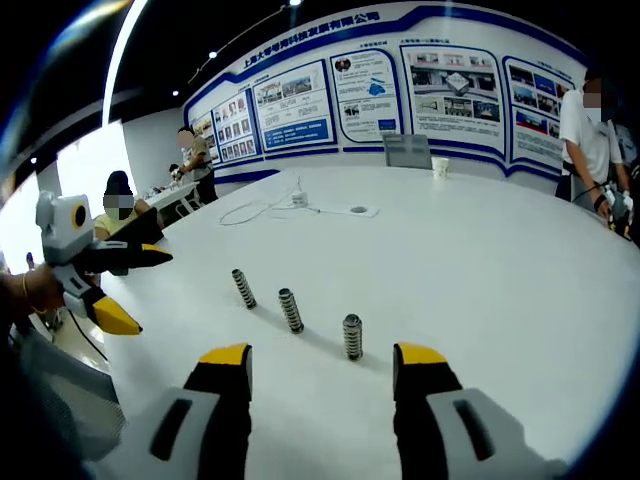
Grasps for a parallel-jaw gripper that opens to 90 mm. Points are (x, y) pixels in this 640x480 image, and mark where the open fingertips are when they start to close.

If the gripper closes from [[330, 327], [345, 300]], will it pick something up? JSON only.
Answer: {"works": false, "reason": "misses"}

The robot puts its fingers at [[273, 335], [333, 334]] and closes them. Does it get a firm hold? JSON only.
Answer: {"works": false, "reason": "misses"}

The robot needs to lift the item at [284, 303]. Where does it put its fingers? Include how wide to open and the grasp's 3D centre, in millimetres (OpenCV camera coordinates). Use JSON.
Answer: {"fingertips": [[282, 325], [300, 301]], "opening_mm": 37, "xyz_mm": [-33, 69, 212]}

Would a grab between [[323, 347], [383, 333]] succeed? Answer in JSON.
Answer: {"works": true}

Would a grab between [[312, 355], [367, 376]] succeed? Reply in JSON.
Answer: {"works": false, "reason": "misses"}

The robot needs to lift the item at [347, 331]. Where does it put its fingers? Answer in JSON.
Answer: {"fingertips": [[327, 350], [377, 328]]}

